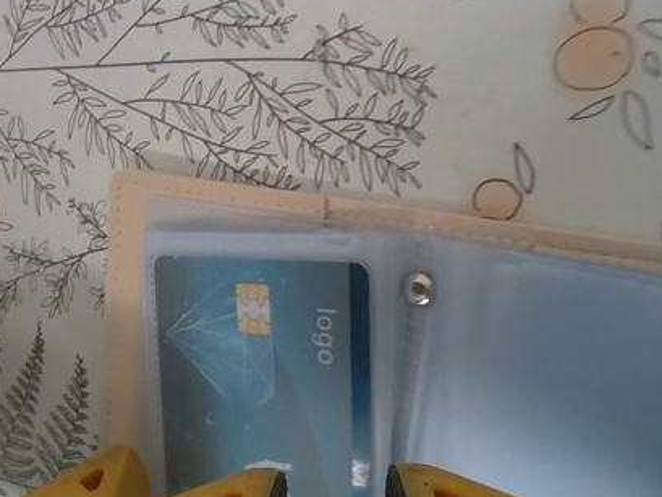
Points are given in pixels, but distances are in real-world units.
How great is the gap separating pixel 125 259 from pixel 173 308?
3.2 centimetres

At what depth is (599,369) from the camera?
0.375 ft

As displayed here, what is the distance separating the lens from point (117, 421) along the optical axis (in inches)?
6.88

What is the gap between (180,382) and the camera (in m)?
0.147

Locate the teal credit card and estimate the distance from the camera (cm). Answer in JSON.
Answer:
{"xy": [246, 365], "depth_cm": 13.8}

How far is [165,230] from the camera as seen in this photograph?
147mm

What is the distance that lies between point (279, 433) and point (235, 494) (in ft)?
0.185

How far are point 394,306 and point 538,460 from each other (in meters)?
0.040

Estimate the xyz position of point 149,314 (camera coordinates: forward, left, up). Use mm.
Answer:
(157, 45, -16)

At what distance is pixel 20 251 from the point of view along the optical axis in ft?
0.618

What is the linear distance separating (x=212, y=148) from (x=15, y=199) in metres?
0.074

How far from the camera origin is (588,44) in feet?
0.368

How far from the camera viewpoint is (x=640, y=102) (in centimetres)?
10.9

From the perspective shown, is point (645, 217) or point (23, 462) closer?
point (645, 217)

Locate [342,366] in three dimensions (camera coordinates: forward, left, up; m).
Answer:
(0.128, -0.002, -0.024)

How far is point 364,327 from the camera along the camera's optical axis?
0.413 ft

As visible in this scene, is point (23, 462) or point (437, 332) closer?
point (437, 332)

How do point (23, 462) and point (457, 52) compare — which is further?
point (23, 462)
